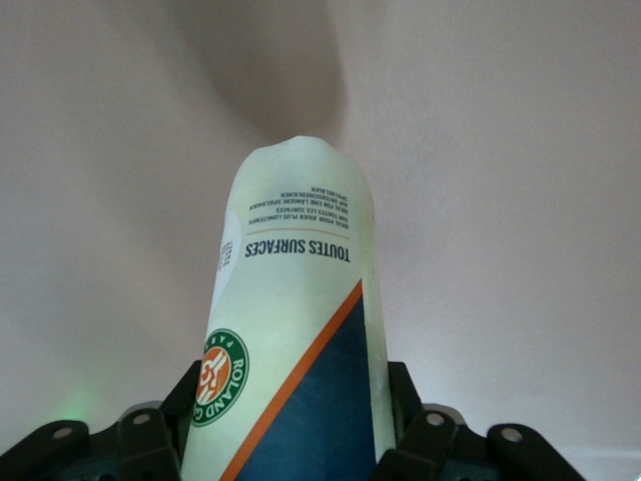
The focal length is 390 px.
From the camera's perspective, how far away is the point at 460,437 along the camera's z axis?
0.109 m

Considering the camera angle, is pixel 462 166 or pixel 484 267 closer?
pixel 462 166

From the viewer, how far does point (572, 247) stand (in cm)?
30.3

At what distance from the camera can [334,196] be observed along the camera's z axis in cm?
14.8

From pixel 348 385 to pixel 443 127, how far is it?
0.184 meters

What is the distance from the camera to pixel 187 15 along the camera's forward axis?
20.7 cm

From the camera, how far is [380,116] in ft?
0.788

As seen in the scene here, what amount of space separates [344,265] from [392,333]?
269 millimetres

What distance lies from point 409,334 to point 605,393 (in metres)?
0.265

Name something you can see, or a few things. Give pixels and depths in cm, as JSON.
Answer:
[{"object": "can", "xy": [299, 290], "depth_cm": 12.7}]

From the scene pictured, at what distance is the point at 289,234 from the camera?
13.6 centimetres

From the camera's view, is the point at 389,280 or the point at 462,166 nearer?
the point at 462,166

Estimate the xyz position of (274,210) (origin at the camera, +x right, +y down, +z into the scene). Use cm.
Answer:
(-1.8, -1.2, 14.2)

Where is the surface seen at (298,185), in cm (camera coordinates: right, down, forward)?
(-0.9, -2.2, 14.6)

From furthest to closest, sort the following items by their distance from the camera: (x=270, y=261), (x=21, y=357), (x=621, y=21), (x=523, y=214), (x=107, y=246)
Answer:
(x=21, y=357) → (x=107, y=246) → (x=523, y=214) → (x=621, y=21) → (x=270, y=261)

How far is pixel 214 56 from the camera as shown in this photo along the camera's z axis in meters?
0.221

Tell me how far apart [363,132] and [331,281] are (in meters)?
0.145

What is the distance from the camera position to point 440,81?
0.225 meters
